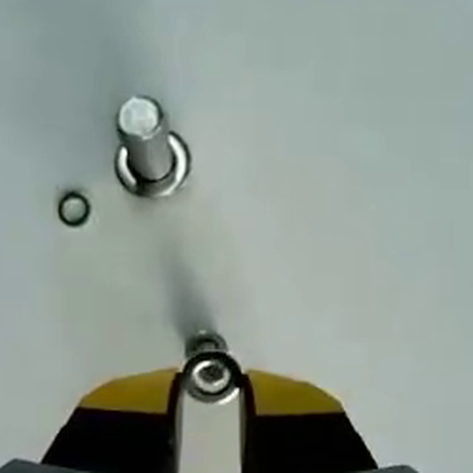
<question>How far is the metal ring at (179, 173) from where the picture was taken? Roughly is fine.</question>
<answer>It's about 19 centimeters away.</answer>
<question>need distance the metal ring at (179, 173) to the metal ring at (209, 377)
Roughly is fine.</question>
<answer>roughly 10 centimeters</answer>
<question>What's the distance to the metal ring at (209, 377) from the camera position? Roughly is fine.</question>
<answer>12 centimeters, roughly.</answer>
